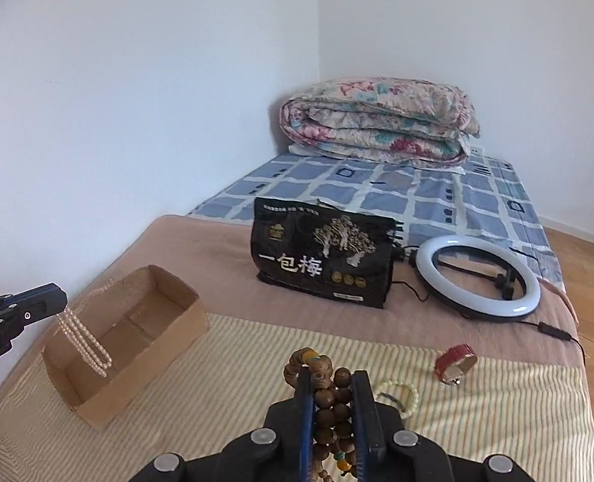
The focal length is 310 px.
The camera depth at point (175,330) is 40 cm.
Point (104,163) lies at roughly 61 cm from the camera.
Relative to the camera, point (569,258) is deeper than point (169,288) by 58 cm.
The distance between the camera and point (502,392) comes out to 31 cm.
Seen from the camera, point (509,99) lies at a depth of 115 cm.
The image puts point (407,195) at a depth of 88 cm.
